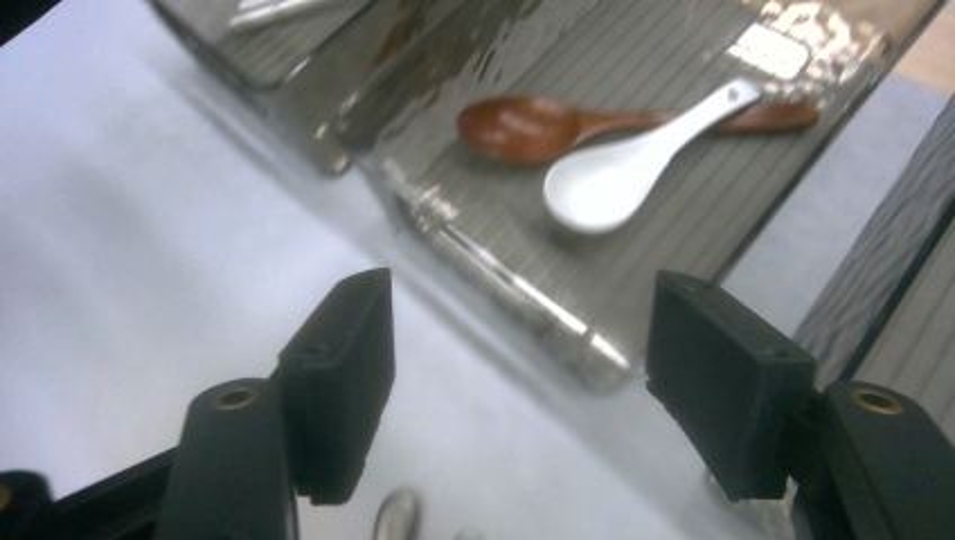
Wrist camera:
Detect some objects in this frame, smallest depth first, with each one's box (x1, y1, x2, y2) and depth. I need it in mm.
white ceramic spoon: [543, 79, 761, 234], 235 mm
gray plastic tray: [153, 0, 932, 389], 247 mm
brown wooden spoon: [457, 97, 818, 164], 247 mm

